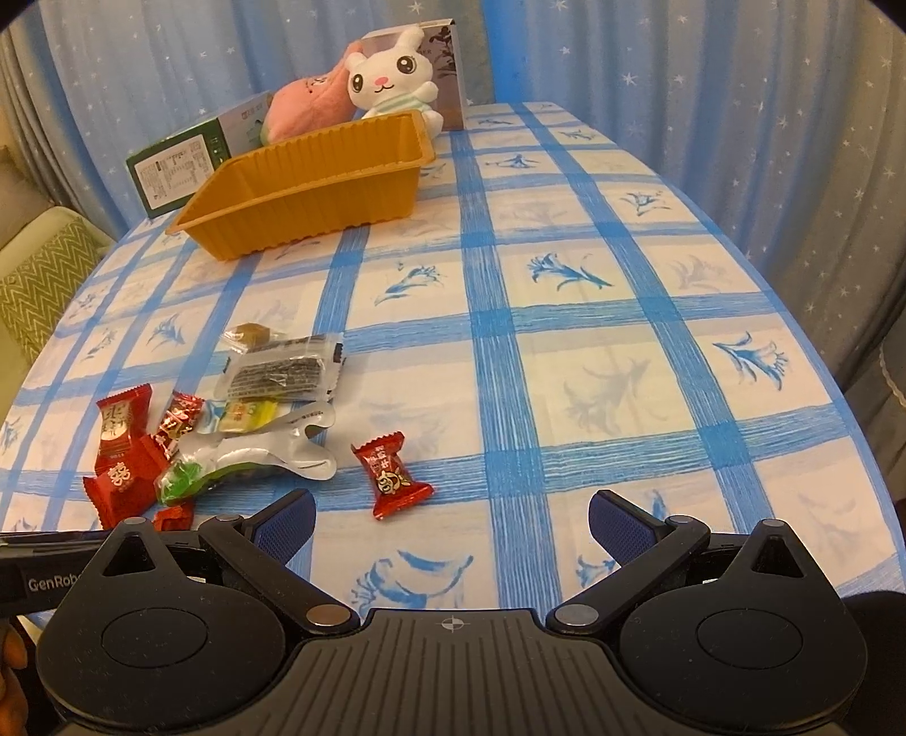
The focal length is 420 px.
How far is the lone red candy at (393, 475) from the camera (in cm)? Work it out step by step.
Actual size ~ 3.7 cm
Endpoints: (380, 437), (405, 508)
Apparent size = sqrt((405 - 380)**2 + (508 - 437)**2) = 75 px
Distance from the camera = focal length * actual size / apparent size = 420 * 3.7 / 75 = 20.7 cm
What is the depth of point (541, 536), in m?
0.18
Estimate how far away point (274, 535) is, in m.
0.10
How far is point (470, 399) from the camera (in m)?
0.24
